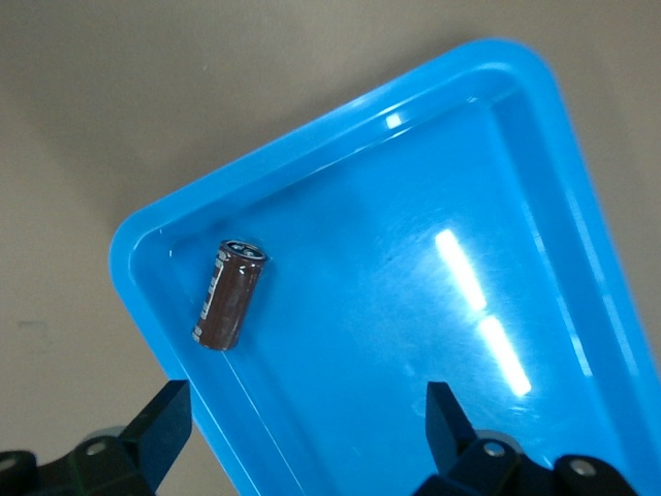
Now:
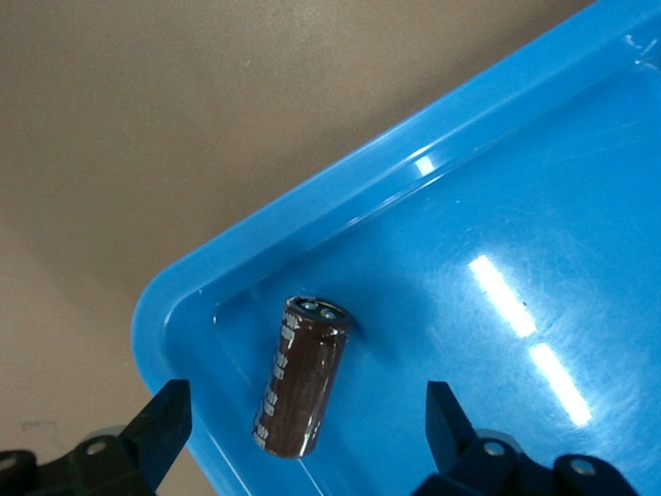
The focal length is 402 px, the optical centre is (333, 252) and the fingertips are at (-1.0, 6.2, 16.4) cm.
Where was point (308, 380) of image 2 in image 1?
[230, 296]
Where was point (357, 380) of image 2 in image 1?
[269, 301]
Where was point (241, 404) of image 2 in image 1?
[184, 313]
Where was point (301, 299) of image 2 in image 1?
[231, 242]
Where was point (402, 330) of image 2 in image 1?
[304, 269]
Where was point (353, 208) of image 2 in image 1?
[281, 175]
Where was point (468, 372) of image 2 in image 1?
[348, 305]
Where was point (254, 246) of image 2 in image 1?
[202, 199]
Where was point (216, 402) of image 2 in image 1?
[166, 310]
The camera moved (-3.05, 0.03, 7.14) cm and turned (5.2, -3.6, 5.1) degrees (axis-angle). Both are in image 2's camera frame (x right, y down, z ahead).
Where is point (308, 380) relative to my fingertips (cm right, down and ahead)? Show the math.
In image 1: (230, 296)
Lens distortion: small
With the camera's turn undone = (230, 296) rotated by (-5.2, 3.6, -5.1) degrees = (261, 340)
Parallax in x = 261 - 308 = -47 px
Pixels from centre = 261 - 333 = -72 px
Depth = (focal length · move right - pixels from centre · move ahead) / parallax = (402 · (-3.05) - (-72) · 7.14) / (-47) = (-1226.1 - (-514.08)) / (-47) = -712.02 / (-47) = 15.1 cm
Right of the camera = (x - centre x) · depth / focal length = (308 - 333) · 15.1 / 402 = -0.9 cm
Down from the camera = (y - centre y) · depth / focal length = (380 - 252) · 15.1 / 402 = 4.8 cm
From the fingertips = (right, down, depth) - fingertips = (-0.9, 4.8, 15.1) - (-1.0, 6.2, 16.4) = (0.1, -1.4, -1.3) cm
Between the fingers? maybe
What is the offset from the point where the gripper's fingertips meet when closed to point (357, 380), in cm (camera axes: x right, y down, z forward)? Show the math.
In image 1: (269, 301)
Lens distortion: small
With the camera's turn undone = (269, 301) rotated by (-5.2, 3.6, -5.1) degrees = (300, 342)
Parallax in x = 300 - 357 = -57 px
Pixels from centre = 300 - 333 = -33 px
Depth = (focal length · move right - pixels from centre · move ahead) / parallax = (402 · (-3.05) - (-33) · 7.14) / (-57) = (-1226.1 - (-235.62)) / (-57) = -990.48 / (-57) = 17.4 cm
Right of the camera = (x - centre x) · depth / focal length = (357 - 333) · 17.4 / 402 = 1.0 cm
Down from the camera = (y - centre y) · depth / focal length = (380 - 252) · 17.4 / 402 = 5.5 cm
From the fingertips = (right, down, depth) - fingertips = (1.0, 5.5, 17.4) - (-1.0, 6.2, 16.4) = (2.0, -0.7, 1.0) cm
Between the fingers? maybe
